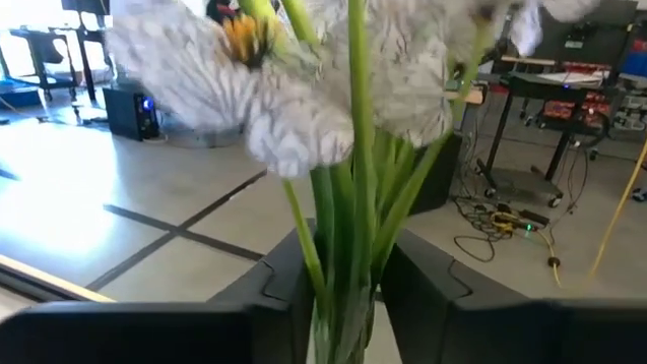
<question>The spot at pixel [104, 133] vs the spot at pixel [130, 200]: is the first one farther from the camera?
A: No
B: Yes</question>
<answer>B</answer>
<question>The spot at pixel [223, 117] vs the spot at pixel [607, 119]: is the first one farther from the camera?
A: No
B: Yes</question>
<answer>A</answer>
<question>The spot at pixel [619, 69] vs the spot at pixel [70, 46]: is the first one farther from the camera?
A: Yes
B: No</question>
<answer>B</answer>
